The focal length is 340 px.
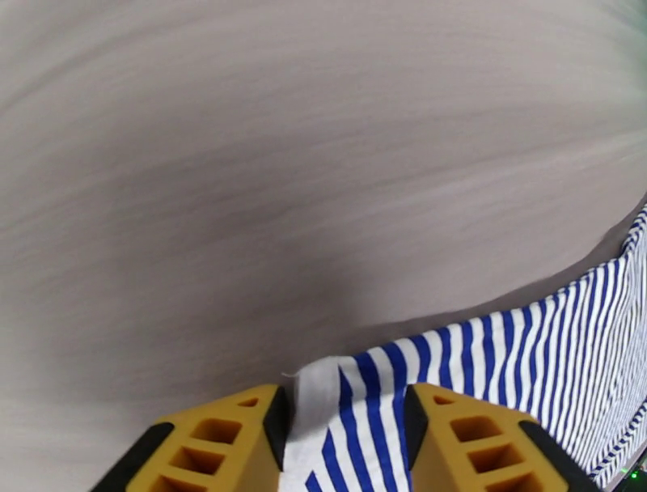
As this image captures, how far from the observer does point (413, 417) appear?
3.18 inches

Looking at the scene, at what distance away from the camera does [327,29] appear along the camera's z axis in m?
0.088

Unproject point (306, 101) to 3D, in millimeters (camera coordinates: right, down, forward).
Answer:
(-7, -39, 88)

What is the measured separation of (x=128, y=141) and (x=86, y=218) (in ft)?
0.079

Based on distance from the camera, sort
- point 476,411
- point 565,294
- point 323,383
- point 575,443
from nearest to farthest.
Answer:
point 476,411
point 323,383
point 565,294
point 575,443

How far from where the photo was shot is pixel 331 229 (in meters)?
0.092

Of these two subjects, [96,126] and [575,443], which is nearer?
[96,126]

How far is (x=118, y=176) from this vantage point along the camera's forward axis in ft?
0.247

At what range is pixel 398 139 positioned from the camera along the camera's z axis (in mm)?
97

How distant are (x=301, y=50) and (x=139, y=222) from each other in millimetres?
66

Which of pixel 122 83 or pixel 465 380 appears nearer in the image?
pixel 122 83

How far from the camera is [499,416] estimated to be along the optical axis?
6.4cm

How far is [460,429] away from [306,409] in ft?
0.150

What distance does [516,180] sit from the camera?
0.365ft

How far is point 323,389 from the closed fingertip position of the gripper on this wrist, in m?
0.008

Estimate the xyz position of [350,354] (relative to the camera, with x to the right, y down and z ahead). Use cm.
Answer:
(0.5, 3.3, 9.6)

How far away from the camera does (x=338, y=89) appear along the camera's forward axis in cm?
9.1

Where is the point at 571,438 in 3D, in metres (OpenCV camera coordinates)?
(0.153, 0.126, 0.144)

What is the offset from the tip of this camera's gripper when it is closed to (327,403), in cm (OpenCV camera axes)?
(-0.4, 0.0, 0.4)

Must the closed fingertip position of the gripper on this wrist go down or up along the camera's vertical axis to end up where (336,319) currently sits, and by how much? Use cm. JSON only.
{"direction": "up", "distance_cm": 2.7}

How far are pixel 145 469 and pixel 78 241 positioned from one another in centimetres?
6.2

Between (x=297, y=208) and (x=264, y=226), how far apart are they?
0.033ft

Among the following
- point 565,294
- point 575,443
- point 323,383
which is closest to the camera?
point 323,383

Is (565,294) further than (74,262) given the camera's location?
Yes

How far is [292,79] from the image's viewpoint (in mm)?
87

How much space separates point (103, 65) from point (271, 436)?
0.112 m

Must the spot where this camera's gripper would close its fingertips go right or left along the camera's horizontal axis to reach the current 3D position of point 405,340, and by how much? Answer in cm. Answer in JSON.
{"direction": "right", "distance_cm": 2.0}
